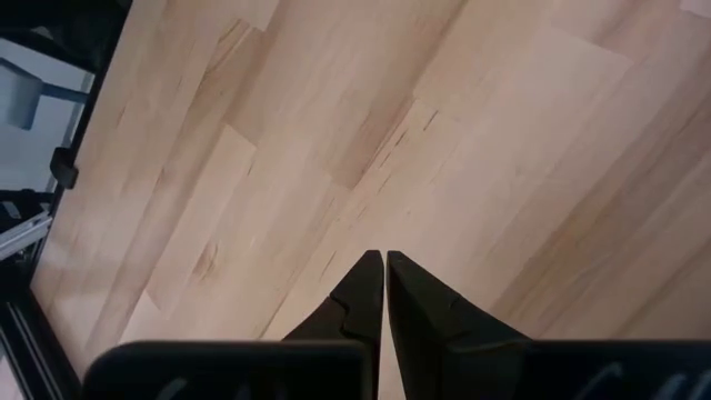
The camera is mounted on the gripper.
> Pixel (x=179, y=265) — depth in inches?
13.0 inches
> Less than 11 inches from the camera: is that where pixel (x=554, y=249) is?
Yes
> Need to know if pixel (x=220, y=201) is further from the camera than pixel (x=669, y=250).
Yes
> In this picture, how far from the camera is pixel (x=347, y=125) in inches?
9.7 inches
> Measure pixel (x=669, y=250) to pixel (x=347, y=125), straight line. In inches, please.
7.4 inches
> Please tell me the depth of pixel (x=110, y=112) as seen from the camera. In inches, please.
15.5 inches
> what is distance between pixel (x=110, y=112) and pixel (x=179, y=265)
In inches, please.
7.9 inches
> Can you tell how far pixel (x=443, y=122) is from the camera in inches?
8.5 inches
